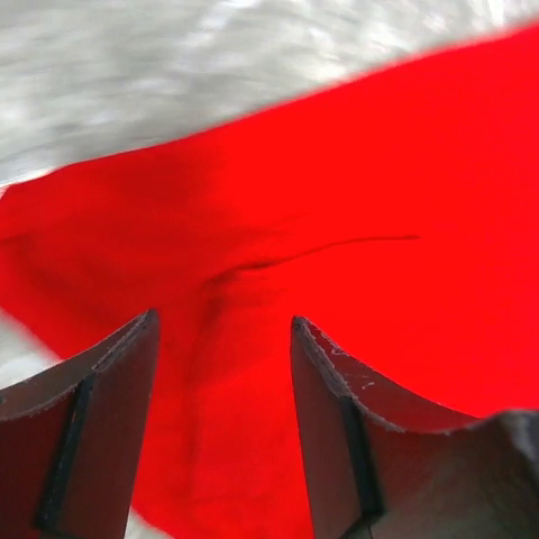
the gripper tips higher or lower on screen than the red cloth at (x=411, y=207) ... Lower
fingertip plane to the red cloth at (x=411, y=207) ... 13.6 cm
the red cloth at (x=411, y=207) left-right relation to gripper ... Right
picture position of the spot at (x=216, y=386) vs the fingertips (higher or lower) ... Lower
